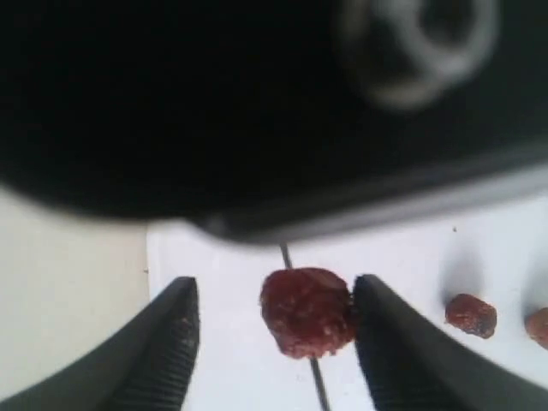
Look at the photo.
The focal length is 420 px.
Operator: Is the loose date at (472,313) less than 10 inches from the gripper's fingertips?
Robot: Yes.
Operator: the move, not forward, that aims the claw at the threaded date at (307,310)? Tell me briefly.
Robot: About 0.3 inches right and 0.1 inches down.
